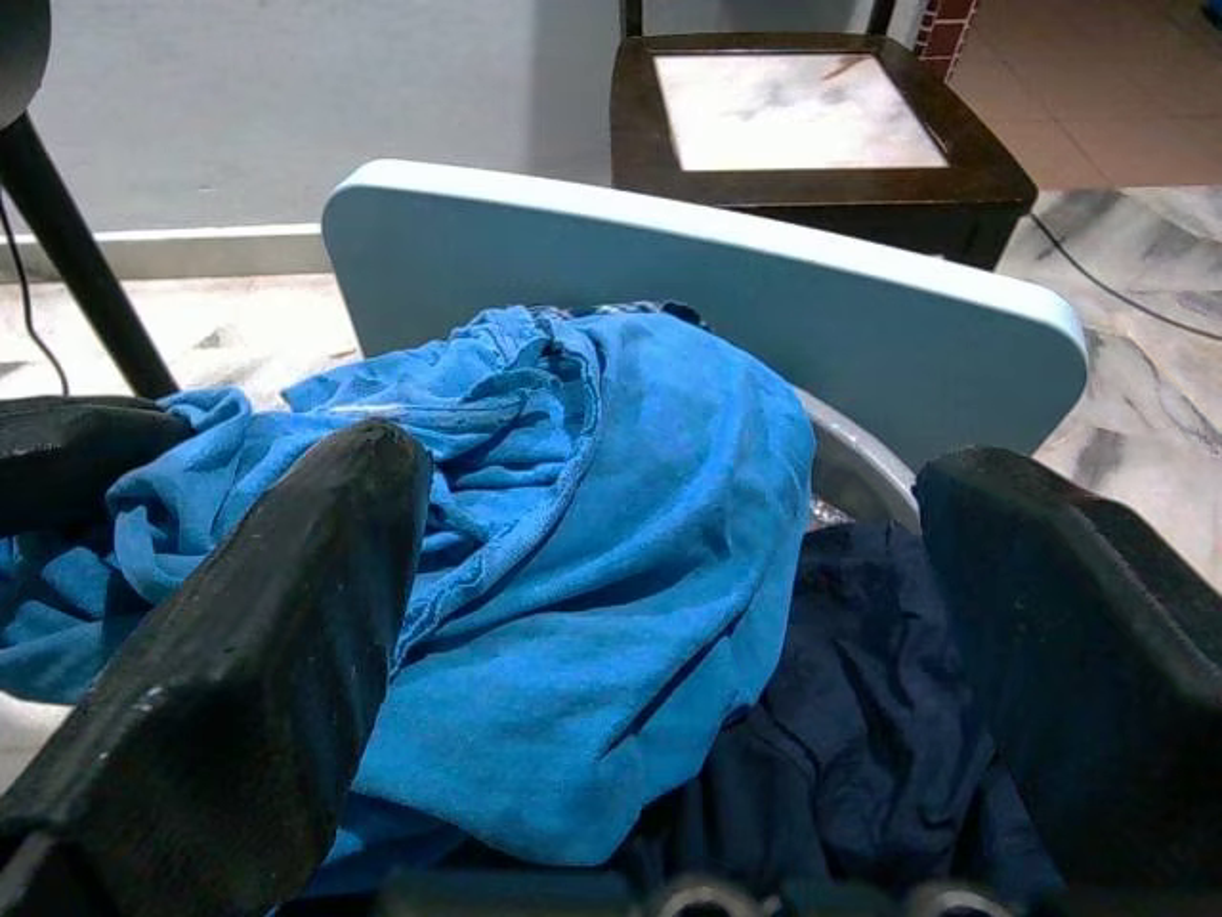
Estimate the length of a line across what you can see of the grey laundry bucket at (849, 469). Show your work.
Physical size ≈ 3.6 cm
Endpoints: (828, 501), (872, 437)
Size in the image = √((872 − 828)² + (501 − 437)²) = 78 px
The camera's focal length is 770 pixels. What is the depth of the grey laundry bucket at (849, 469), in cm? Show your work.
Distance = focal length × physical size ÷ size in the image = 770 × 3.6 ÷ 78 = 35.5 cm
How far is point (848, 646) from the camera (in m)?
0.279
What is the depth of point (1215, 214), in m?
1.499
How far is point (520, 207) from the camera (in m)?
0.366
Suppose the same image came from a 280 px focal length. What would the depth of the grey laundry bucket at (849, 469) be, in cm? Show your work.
Distance = focal length × physical size ÷ size in the image = 280 × 3.6 ÷ 78 = 12.9 cm
